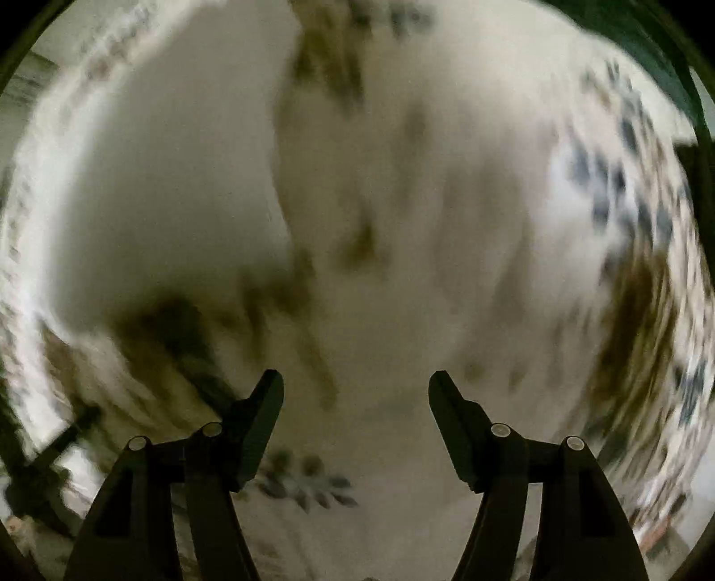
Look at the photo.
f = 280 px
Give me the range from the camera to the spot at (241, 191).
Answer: 12 cm from the camera.
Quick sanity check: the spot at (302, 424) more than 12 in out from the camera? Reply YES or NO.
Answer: NO
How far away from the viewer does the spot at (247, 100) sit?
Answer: Depth: 12 cm.
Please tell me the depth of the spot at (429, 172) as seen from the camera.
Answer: The depth is 13 cm.
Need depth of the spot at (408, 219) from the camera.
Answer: 14 cm.
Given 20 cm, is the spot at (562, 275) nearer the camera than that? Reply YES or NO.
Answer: YES
